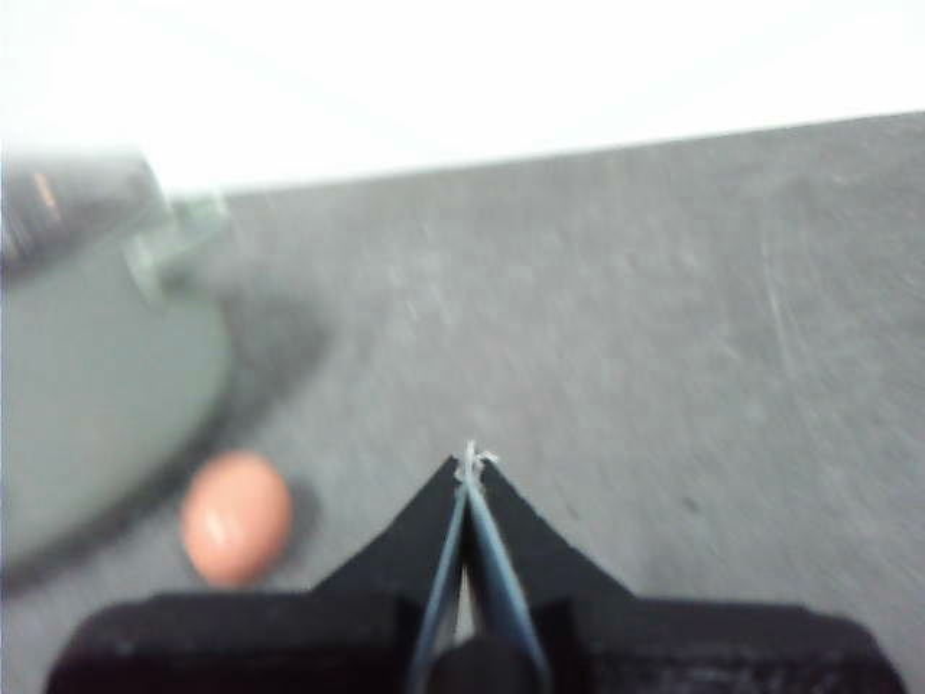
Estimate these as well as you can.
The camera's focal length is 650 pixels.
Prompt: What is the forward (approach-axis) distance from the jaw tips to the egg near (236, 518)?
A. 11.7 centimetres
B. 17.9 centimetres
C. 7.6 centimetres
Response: A. 11.7 centimetres

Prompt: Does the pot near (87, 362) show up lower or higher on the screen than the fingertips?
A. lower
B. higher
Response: B. higher

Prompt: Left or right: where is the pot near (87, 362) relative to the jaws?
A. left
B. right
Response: A. left

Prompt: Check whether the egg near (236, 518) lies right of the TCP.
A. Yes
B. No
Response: B. No

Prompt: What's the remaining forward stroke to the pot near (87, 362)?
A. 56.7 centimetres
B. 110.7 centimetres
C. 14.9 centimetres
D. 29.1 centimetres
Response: C. 14.9 centimetres

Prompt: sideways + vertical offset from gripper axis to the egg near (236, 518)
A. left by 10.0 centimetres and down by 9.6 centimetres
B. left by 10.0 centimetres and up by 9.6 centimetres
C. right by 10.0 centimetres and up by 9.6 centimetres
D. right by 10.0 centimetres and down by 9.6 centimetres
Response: A. left by 10.0 centimetres and down by 9.6 centimetres

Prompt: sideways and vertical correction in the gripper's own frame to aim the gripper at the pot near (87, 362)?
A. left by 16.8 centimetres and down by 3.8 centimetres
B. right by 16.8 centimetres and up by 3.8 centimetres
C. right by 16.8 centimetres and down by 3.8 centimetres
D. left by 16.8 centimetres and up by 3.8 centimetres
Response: A. left by 16.8 centimetres and down by 3.8 centimetres

